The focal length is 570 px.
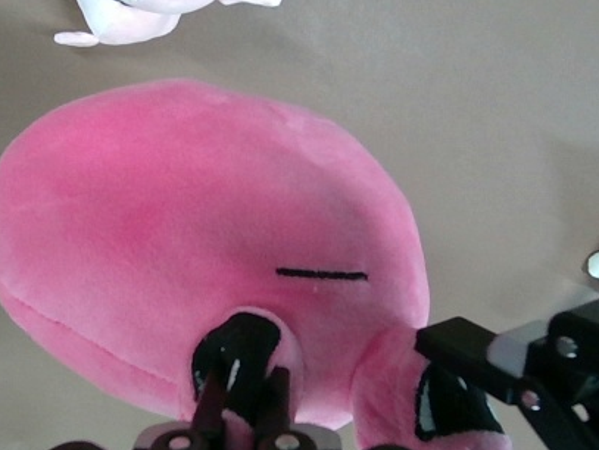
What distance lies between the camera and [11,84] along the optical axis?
18.52 inches

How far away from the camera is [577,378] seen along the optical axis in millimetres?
200

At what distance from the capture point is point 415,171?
654 mm

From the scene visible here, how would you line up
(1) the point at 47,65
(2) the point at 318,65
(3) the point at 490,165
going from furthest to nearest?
(3) the point at 490,165 → (2) the point at 318,65 → (1) the point at 47,65

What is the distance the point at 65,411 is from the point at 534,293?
0.630 meters

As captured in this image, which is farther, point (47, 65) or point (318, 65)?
point (318, 65)

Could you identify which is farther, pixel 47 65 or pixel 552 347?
pixel 47 65

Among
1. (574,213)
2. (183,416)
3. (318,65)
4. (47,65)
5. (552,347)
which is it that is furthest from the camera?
(574,213)

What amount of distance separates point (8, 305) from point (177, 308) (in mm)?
60

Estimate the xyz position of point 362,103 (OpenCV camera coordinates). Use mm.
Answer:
(66, -127, 594)

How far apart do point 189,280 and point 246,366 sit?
0.045 metres

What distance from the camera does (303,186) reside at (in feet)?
0.628

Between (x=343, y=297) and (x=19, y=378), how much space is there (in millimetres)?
528

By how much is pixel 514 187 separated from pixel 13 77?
0.572 m

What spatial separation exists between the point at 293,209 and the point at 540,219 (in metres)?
0.652

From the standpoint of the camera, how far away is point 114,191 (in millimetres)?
187

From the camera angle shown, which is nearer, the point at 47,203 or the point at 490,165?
the point at 47,203

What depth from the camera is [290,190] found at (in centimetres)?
19.0

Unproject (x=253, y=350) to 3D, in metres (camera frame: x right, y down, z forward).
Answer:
(-0.012, 0.033, 0.150)

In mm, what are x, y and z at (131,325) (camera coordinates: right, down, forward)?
(-53, 32, 179)

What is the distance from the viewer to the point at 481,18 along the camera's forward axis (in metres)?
0.601

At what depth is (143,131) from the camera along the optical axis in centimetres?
19.4

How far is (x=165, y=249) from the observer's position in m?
0.183
